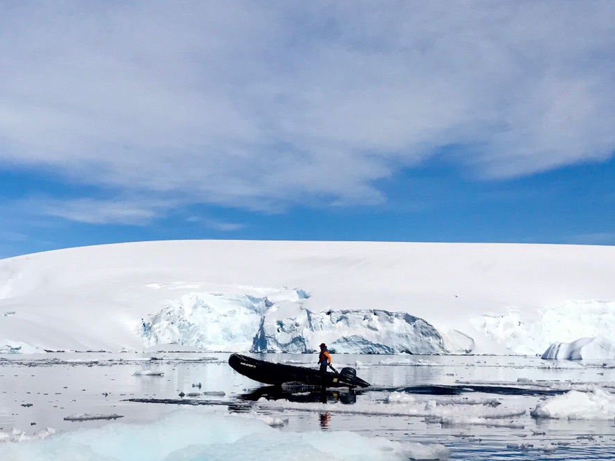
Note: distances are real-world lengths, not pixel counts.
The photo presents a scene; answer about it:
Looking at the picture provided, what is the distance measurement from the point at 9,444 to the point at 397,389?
23.1m

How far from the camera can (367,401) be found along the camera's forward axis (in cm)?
2679

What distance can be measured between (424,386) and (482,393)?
459cm

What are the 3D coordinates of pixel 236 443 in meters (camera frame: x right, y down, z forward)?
(-0.92, 2.77, 10.57)

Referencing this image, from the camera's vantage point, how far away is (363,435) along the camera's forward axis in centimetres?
1651

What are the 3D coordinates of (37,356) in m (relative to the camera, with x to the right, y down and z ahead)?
(-21.22, 9.93, 63.35)

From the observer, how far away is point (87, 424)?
17662 millimetres

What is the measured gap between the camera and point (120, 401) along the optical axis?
2460 centimetres

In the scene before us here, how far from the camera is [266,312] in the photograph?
7834 centimetres

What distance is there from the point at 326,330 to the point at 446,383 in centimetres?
3712

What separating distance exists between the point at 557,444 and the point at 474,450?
197 centimetres

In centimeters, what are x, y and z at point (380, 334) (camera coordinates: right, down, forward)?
(618, 918, 7275)

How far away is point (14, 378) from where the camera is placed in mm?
35078

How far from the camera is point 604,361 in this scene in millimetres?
67066

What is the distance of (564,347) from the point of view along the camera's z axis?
6755 cm

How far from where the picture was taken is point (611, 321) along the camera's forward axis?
72.4 meters

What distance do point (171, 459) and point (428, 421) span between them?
10668mm
